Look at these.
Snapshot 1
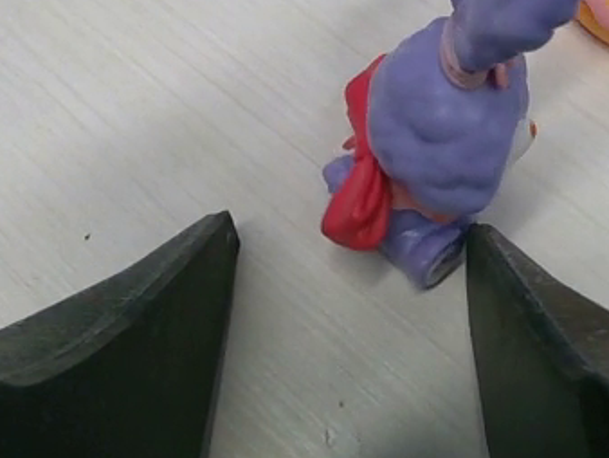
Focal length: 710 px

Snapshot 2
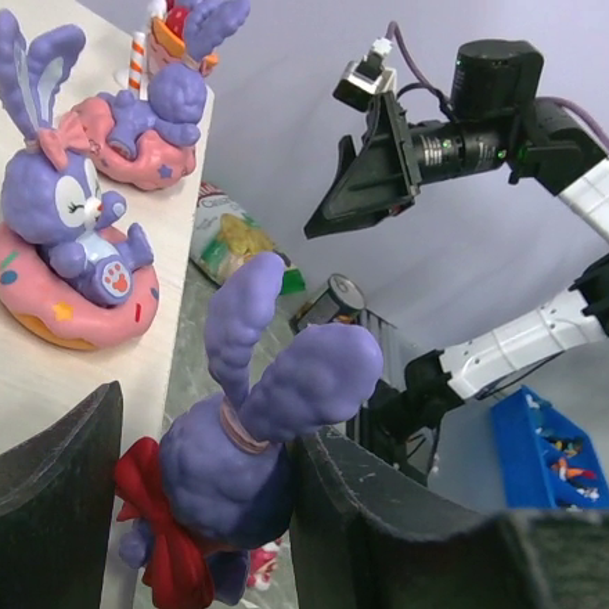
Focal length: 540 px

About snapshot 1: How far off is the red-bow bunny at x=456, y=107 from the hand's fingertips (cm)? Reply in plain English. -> It measures 4.7 cm.
